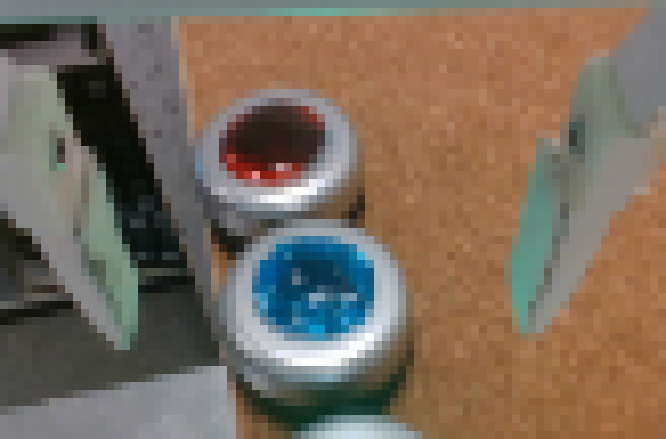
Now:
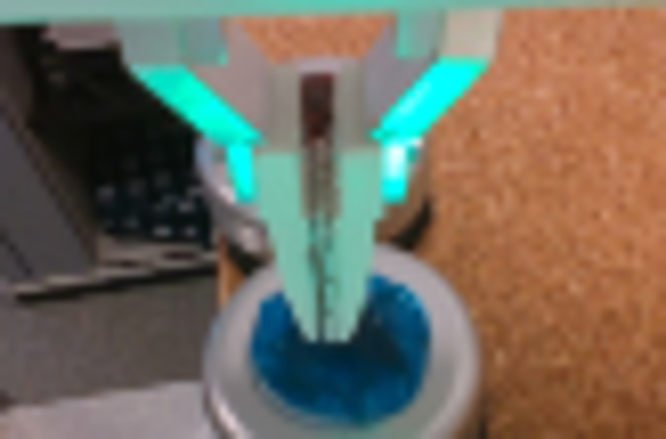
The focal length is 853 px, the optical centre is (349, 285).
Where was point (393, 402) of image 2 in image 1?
[352, 321]
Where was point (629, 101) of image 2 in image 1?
[500, 115]
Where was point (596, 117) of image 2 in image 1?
[477, 128]
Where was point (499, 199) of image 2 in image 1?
[411, 189]
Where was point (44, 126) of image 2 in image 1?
out of view
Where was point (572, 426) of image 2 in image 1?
[472, 341]
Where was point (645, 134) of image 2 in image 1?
[512, 138]
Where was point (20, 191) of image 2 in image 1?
out of view
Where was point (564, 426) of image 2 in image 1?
[467, 342]
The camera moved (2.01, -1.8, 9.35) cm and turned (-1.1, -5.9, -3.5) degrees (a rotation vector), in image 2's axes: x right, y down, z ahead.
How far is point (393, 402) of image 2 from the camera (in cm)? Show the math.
Same point in image 1: (352, 321)
Lens distortion: small
Corrected for the turn = (352, 321) rotated by (1.1, 5.9, 3.5) degrees = (438, 308)
Shift in y = 308 - 402 = -94 px
Pixels from centre = 308 - 285 = 23 px
Depth = (focal length * move down - pixels from centre * move ahead) / shift = (853 * (-1.8) - 23 * 9.35) / (-94) = (-1535.4 - 215.05) / (-94) = -1750.45 / (-94) = 18.6 cm
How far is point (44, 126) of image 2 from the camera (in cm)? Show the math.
Same point in image 1: out of view, so can't triangulate
Estimated depth: about 168.9 cm
